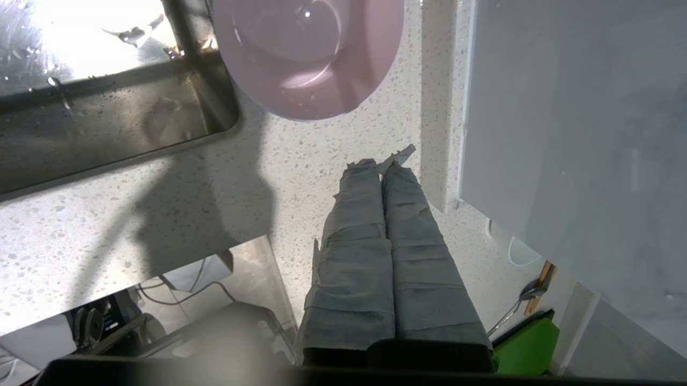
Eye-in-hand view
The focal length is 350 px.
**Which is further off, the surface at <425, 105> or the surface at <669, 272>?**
surface at <425, 105>

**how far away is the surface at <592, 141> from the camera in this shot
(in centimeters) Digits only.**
20.8

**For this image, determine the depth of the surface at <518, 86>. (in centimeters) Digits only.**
24.4

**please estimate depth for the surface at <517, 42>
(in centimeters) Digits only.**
23.4

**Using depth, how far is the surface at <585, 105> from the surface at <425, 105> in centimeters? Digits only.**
13.7

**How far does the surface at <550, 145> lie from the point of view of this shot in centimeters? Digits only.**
23.5

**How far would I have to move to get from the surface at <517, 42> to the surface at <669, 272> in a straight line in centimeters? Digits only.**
16.6

